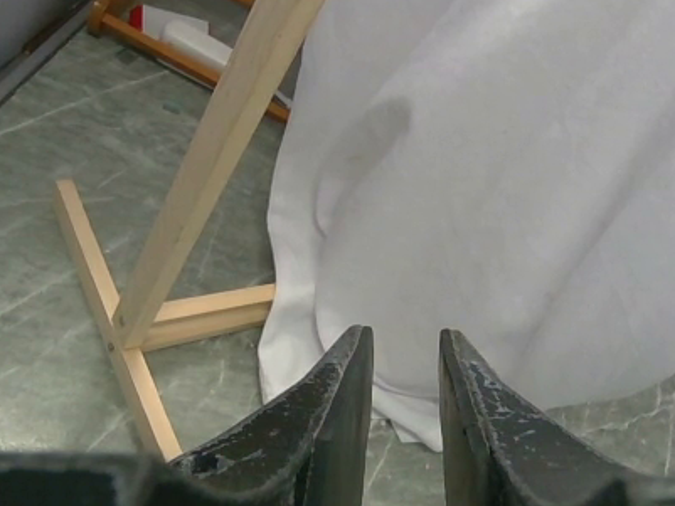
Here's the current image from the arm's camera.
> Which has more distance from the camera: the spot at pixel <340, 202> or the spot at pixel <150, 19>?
spot at pixel <150, 19>
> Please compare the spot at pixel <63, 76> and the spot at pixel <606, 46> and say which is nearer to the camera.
spot at pixel <606, 46>
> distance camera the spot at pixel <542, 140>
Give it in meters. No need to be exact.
0.35
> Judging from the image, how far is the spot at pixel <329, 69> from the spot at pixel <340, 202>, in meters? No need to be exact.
0.09
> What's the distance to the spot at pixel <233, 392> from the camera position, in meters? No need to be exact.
0.48
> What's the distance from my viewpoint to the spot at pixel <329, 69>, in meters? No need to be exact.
0.47
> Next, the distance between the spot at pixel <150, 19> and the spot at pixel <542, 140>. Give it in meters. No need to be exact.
0.46
